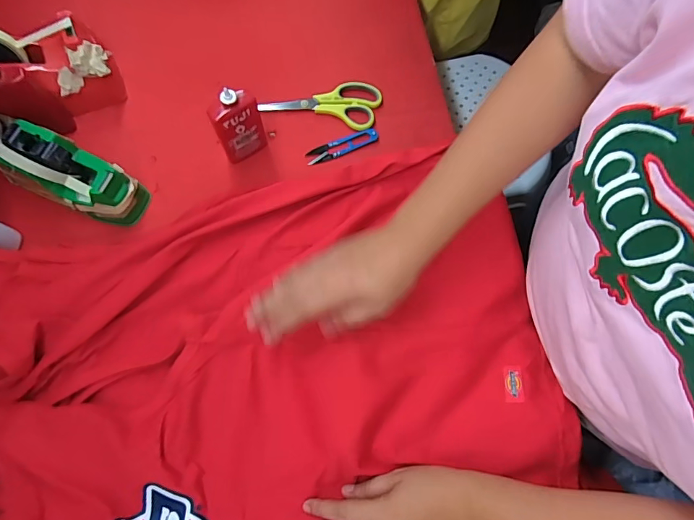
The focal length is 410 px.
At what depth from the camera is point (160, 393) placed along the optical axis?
1.478ft

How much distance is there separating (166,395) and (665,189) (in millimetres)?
467

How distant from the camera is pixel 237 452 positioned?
1.477 ft

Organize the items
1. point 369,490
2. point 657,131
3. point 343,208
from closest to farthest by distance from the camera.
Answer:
point 657,131 < point 369,490 < point 343,208

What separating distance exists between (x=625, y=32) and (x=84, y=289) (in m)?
0.545

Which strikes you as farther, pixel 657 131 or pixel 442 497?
pixel 442 497

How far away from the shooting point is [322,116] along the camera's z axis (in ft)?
1.945

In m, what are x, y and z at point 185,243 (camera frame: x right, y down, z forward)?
(-0.182, -0.019, 0.476)

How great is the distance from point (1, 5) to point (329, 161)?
21.87 inches

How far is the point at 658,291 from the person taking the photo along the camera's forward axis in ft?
0.729

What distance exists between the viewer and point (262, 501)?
437 mm

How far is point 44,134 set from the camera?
490 millimetres

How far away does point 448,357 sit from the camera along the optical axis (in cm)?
45.6

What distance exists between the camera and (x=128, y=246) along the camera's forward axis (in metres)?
0.484

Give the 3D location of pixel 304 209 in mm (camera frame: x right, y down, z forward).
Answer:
(-51, -62, 507)

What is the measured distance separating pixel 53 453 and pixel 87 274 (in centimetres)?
18.2

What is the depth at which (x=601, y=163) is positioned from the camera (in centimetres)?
24.4

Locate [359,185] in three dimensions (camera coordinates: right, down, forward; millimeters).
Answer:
(17, -95, 526)

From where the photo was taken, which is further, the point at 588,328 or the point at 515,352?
the point at 515,352

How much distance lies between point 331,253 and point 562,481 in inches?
13.70

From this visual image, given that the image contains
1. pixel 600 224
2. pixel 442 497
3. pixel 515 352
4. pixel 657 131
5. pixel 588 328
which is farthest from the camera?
pixel 515 352

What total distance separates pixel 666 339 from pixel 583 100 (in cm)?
24.4
